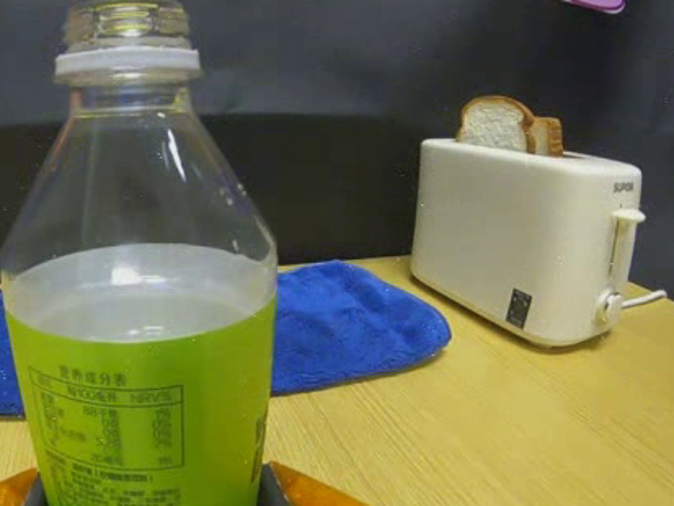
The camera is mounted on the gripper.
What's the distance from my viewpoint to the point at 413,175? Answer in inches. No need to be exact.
The depth is 22 in.

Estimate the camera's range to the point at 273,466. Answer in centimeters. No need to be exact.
Looks like 14 cm.

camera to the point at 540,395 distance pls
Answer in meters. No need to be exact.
Its depth is about 0.31 m.

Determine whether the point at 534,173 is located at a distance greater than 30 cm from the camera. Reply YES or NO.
YES.

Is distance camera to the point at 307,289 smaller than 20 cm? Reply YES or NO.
NO.

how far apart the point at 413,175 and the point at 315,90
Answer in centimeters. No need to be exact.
Somewhere around 15 cm.

